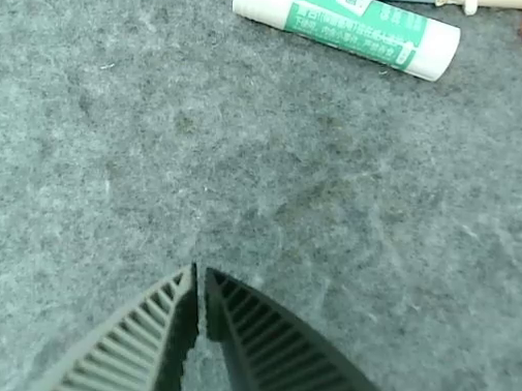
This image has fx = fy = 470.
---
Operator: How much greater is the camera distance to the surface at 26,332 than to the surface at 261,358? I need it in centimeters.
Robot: Approx. 4.5 cm.
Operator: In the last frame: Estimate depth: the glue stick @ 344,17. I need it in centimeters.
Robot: Approx. 16.7 cm.
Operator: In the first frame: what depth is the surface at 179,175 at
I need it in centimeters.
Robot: Approx. 16.0 cm.
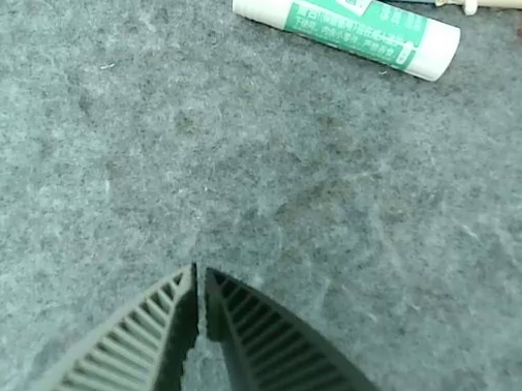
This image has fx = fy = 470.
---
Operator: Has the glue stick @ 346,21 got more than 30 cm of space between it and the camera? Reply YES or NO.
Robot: NO.
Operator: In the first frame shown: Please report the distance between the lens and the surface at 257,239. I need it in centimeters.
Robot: Approx. 15.7 cm.
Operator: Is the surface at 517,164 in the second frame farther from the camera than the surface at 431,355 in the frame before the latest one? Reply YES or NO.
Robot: YES.
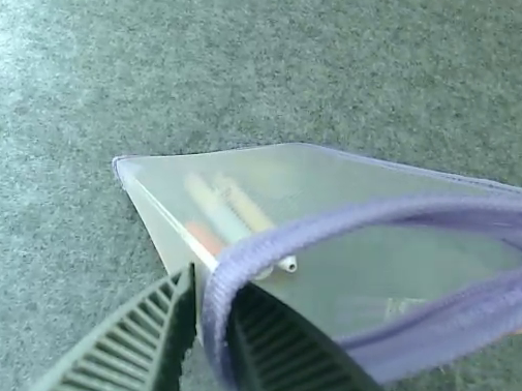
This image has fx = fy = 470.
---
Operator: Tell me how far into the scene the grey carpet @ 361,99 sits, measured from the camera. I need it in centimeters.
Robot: Approx. 35.0 cm.
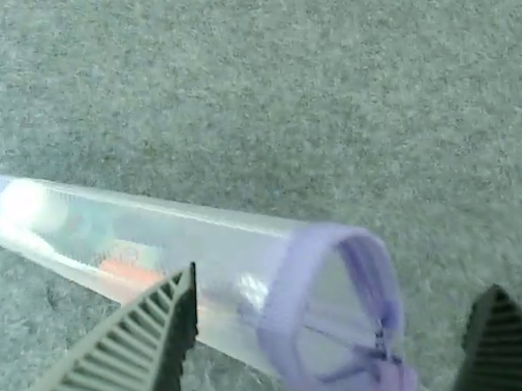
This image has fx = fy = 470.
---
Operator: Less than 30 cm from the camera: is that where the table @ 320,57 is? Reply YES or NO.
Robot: NO.
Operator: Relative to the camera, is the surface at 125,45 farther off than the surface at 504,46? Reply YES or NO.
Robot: NO.
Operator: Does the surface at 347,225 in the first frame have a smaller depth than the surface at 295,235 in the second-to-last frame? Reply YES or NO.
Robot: NO.
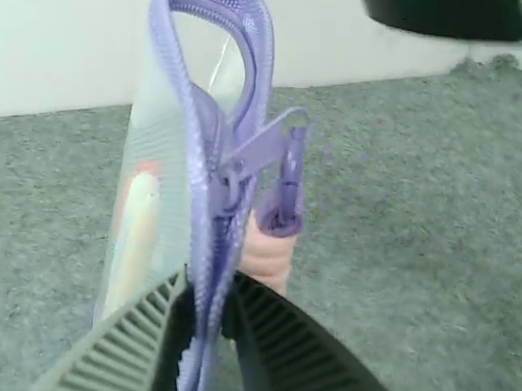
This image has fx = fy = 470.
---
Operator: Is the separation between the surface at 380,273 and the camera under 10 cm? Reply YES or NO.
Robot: NO.
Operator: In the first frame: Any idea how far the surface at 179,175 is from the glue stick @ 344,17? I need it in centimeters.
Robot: Approx. 8.0 cm.
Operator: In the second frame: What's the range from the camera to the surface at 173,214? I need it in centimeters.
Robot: Approx. 15.6 cm.
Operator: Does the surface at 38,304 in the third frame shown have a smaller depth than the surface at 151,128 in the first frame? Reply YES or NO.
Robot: NO.
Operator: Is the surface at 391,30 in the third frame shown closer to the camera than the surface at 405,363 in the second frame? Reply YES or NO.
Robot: NO.
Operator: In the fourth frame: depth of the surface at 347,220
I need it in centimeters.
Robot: Approx. 35.8 cm.
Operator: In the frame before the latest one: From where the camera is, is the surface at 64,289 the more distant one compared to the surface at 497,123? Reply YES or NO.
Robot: NO.
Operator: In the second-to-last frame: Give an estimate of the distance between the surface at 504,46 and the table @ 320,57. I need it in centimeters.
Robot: Approx. 17.9 cm.
